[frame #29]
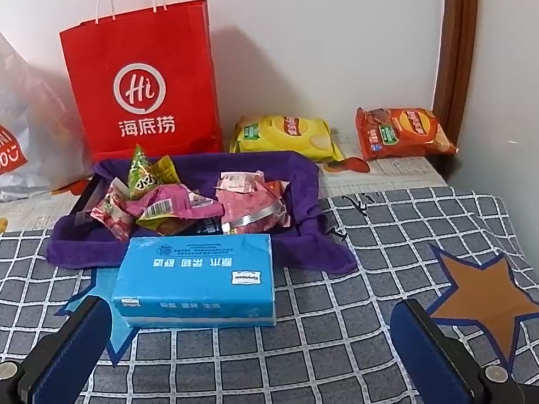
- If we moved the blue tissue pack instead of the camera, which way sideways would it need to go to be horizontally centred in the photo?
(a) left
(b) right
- (b)
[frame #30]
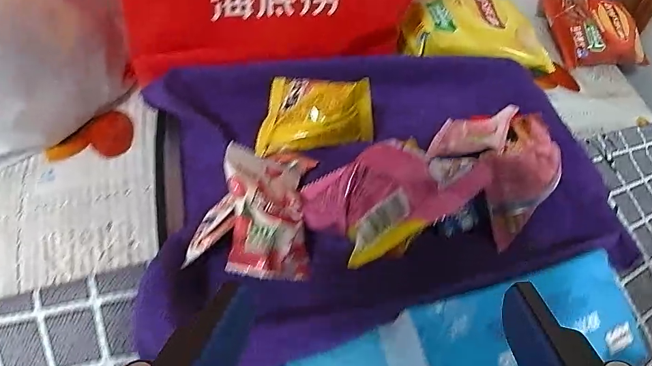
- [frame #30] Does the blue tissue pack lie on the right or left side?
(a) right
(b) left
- (a)
